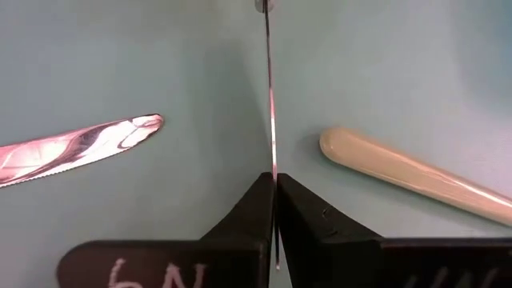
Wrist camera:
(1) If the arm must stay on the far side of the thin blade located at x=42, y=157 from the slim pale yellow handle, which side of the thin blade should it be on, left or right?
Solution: left
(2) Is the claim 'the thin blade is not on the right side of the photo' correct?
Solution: yes
